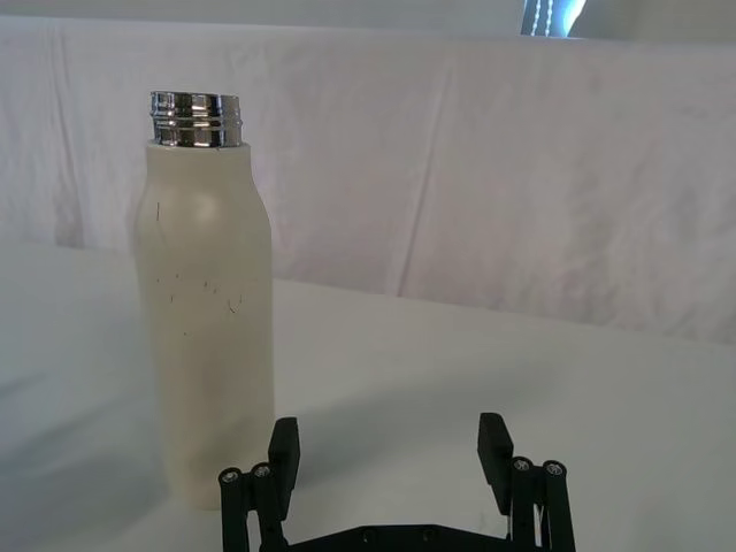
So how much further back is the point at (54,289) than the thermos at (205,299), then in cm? 31.7
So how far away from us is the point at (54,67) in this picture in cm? 62.2
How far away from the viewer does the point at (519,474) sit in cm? 14.7
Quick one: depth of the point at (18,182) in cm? 69.8
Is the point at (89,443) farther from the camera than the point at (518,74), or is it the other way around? point at (518,74)
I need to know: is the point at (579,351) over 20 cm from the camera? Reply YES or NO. YES.
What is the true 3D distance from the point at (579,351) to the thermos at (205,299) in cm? 39.3
